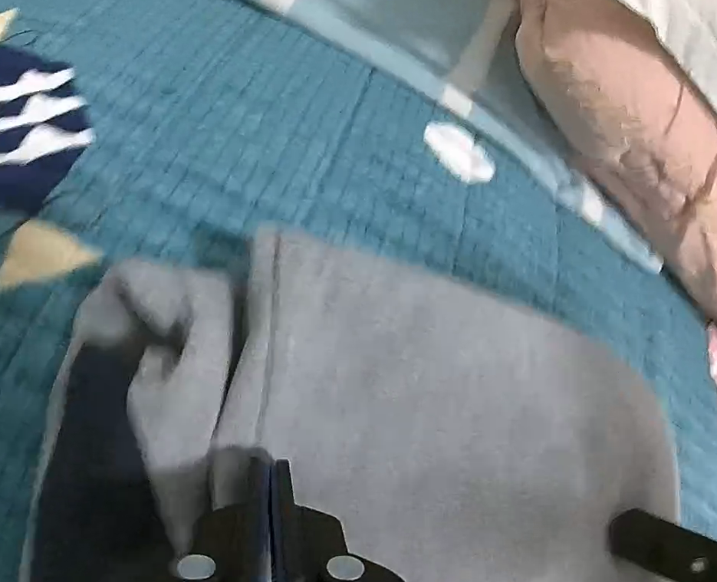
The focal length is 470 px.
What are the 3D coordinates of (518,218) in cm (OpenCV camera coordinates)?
(8.4, -3.9, 23.5)

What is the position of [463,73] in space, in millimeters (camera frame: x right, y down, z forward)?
(64, -123, 244)

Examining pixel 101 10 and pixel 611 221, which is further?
pixel 611 221

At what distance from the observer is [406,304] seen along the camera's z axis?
0.141 meters

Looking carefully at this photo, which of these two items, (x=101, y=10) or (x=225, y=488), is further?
(x=101, y=10)

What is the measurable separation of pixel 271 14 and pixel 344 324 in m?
0.184

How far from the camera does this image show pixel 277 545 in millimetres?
79

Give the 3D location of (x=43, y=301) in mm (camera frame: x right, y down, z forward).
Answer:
(-94, 1, 119)

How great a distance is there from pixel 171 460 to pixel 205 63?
0.165 meters

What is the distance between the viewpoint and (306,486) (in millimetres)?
114

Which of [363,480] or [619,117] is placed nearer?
[363,480]

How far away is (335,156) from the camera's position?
0.632 feet

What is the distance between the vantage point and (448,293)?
0.492 ft

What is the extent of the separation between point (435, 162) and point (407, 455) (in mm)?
144

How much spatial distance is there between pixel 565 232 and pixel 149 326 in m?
0.227

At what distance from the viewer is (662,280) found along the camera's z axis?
295 millimetres

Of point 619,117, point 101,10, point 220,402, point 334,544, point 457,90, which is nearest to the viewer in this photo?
point 334,544

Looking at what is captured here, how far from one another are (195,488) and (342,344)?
5.5 cm

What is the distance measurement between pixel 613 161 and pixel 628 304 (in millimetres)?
85

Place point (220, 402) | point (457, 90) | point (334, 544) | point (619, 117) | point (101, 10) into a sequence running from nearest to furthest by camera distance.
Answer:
point (334, 544)
point (220, 402)
point (101, 10)
point (619, 117)
point (457, 90)

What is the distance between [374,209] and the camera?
7.52 inches

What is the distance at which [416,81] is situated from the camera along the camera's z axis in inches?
9.42

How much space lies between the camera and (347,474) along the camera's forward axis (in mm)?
120
